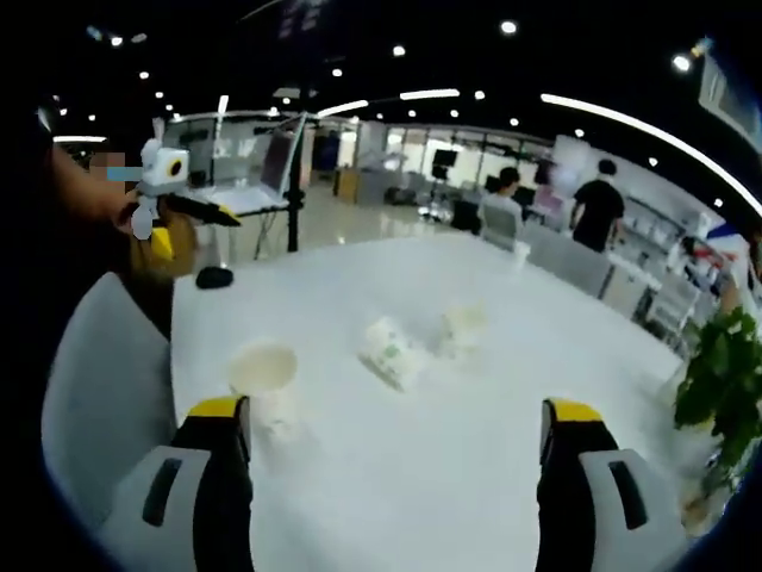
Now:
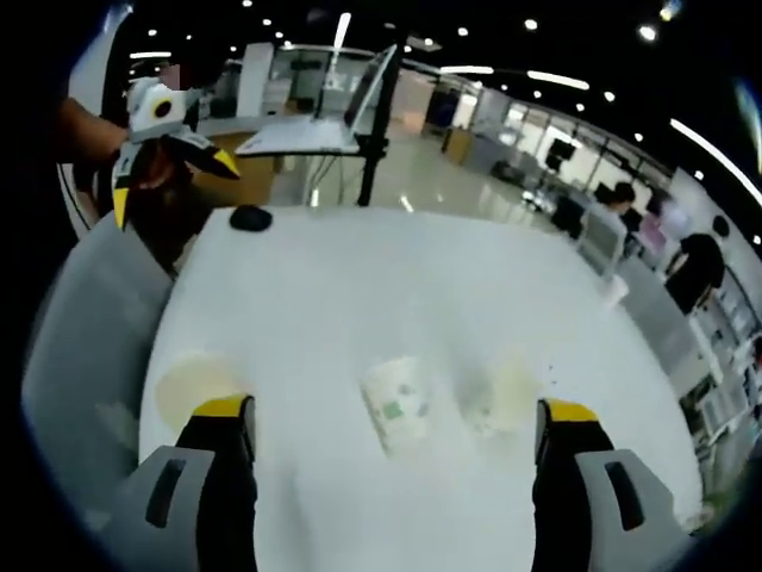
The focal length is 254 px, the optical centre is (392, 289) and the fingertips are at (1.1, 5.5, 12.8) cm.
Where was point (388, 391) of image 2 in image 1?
[382, 341]
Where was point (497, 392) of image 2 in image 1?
[454, 322]
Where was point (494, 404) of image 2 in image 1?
[455, 329]
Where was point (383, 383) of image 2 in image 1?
[377, 338]
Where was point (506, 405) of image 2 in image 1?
[464, 328]
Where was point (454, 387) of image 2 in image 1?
[422, 341]
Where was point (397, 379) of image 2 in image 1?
[385, 331]
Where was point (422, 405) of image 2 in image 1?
[408, 341]
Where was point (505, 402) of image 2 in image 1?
[462, 326]
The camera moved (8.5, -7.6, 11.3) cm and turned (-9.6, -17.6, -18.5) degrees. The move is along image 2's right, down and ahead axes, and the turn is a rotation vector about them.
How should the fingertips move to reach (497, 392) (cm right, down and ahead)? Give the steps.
In image 1: (454, 322)
Lens distortion: too large to triangulate
Estimated depth ≈ 23.8 cm
Right of the camera ≈ 11.1 cm
Down from the camera ≈ 10.9 cm
Offset = (right, down, depth) − fingertips = (11.1, 10.9, 23.8) − (1.1, 5.5, 12.8) = (10.0, 5.4, 11.0) cm
Would closing now pinch that exact spot? no
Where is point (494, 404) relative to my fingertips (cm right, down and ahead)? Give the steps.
In image 1: (455, 329)
Lens distortion: too large to triangulate
Estimated depth ≈ 22.8 cm
Right of the camera ≈ 10.6 cm
Down from the camera ≈ 11.9 cm
Offset = (right, down, depth) − fingertips = (10.6, 11.9, 22.8) − (1.1, 5.5, 12.8) = (9.5, 6.4, 10.0) cm
Would closing now pinch that exact spot? no
